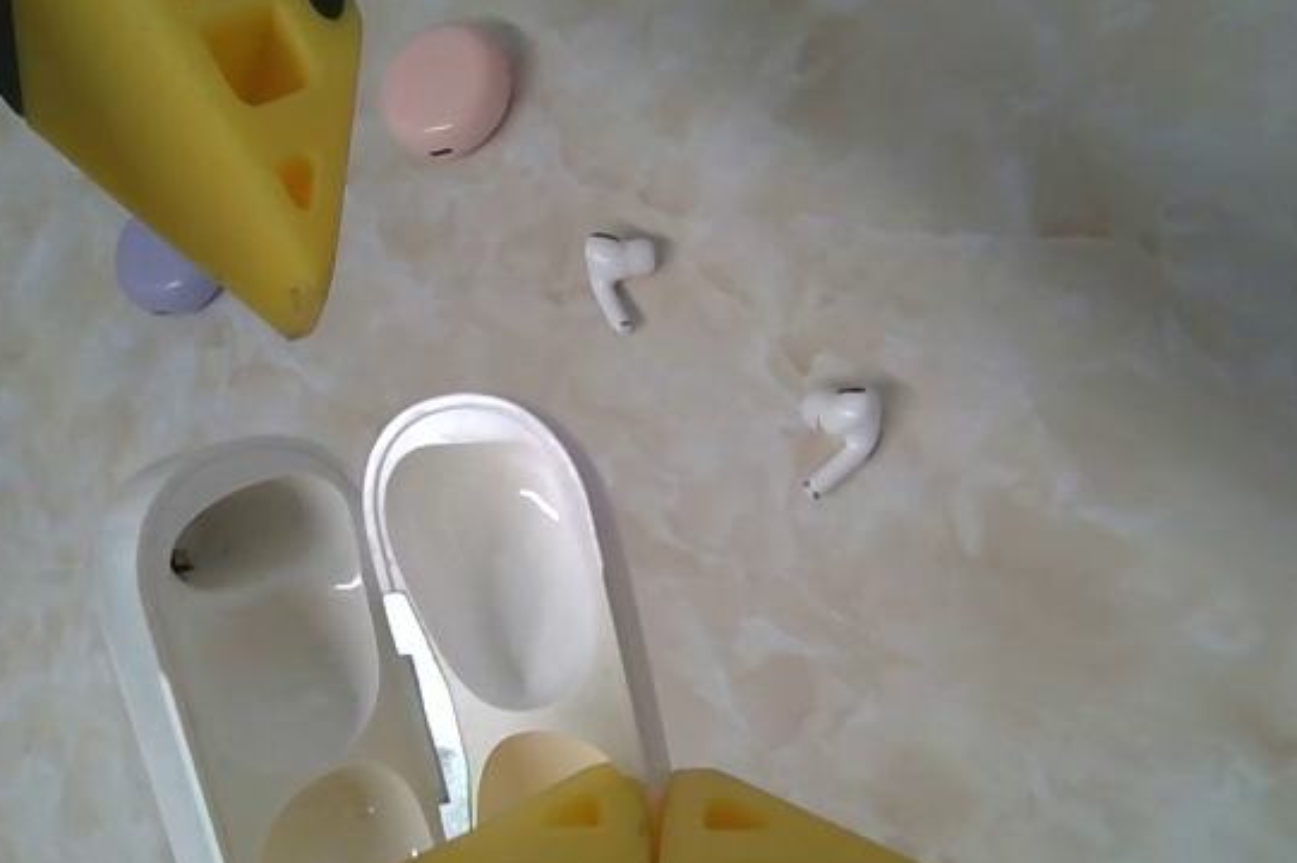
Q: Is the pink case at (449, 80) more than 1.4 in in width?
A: Yes.
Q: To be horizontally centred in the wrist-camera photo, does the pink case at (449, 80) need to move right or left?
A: right
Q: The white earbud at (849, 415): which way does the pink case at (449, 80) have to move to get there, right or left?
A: right
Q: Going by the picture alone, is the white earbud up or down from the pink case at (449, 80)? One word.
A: down
